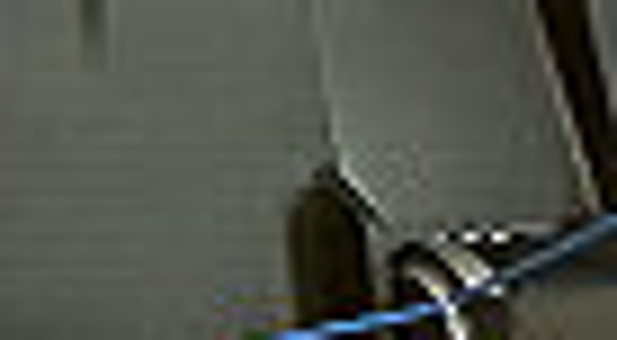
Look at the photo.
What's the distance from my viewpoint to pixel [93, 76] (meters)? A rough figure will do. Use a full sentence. From the viewpoint of this photo, pixel [93, 76] is 0.44 m away.
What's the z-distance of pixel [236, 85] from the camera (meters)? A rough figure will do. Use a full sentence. The distance from the camera to pixel [236, 85] is 0.46 m.
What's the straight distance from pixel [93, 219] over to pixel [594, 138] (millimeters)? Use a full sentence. The Euclidean distance from pixel [93, 219] to pixel [594, 138] measures 333 mm.
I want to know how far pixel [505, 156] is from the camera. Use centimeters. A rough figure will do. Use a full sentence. The camera sees pixel [505, 156] at a depth of 55 cm.
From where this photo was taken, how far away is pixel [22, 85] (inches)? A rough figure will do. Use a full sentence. The range from the camera to pixel [22, 85] is 17 in.
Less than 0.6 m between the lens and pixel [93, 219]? yep
